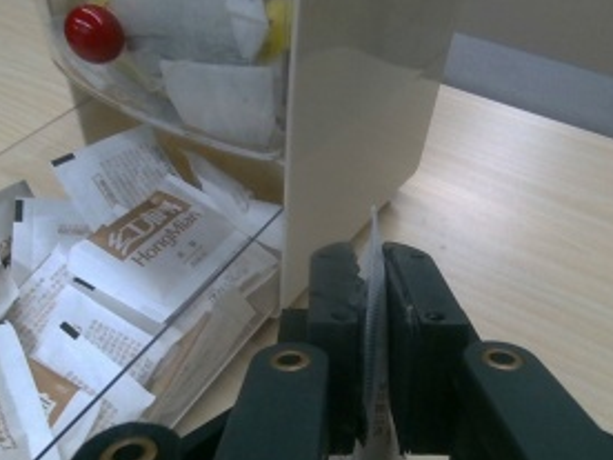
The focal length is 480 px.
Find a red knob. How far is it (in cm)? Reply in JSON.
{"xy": [94, 34], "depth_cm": 14.7}
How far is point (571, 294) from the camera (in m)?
0.280
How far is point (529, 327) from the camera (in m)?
0.260
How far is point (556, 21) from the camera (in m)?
1.337
